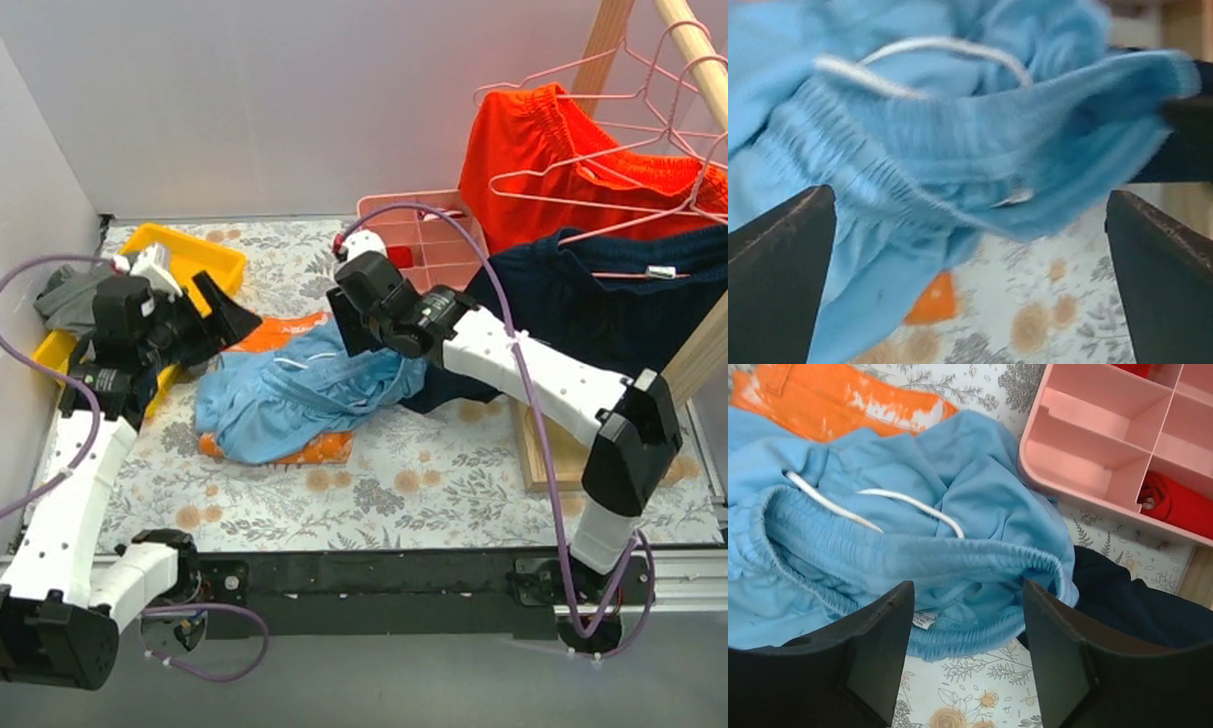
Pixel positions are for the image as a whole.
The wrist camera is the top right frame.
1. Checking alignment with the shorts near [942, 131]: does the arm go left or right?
left
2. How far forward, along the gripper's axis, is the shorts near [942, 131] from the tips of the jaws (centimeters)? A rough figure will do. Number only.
13
